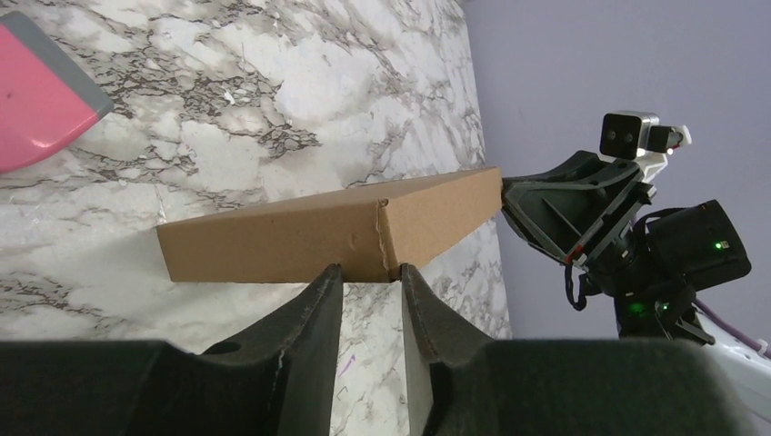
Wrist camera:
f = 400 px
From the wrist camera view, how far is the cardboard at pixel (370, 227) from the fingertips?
0.022 m.
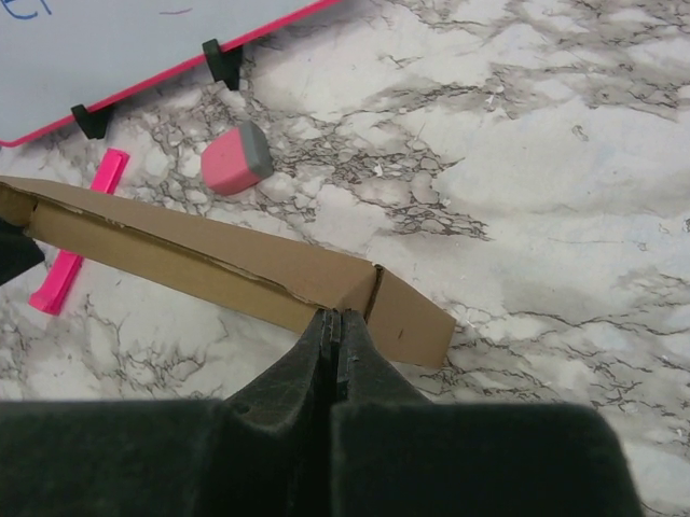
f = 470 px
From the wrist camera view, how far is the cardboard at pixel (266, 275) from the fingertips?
0.035 m.
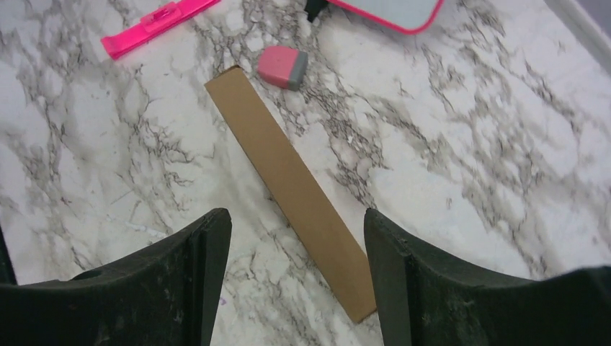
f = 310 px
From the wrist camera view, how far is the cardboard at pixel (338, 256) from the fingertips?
0.066 m.
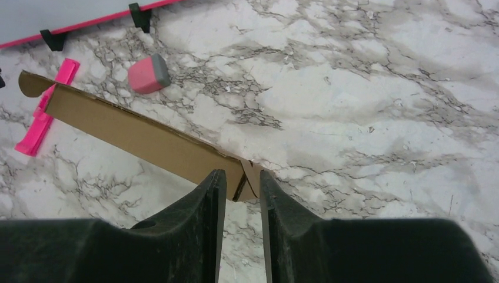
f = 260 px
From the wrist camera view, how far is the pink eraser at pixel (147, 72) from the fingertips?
0.264 m.
